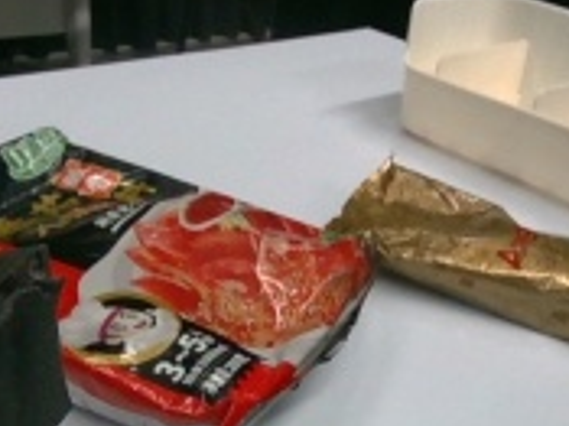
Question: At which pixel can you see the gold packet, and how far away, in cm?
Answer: <538, 265>, 31.8 centimetres

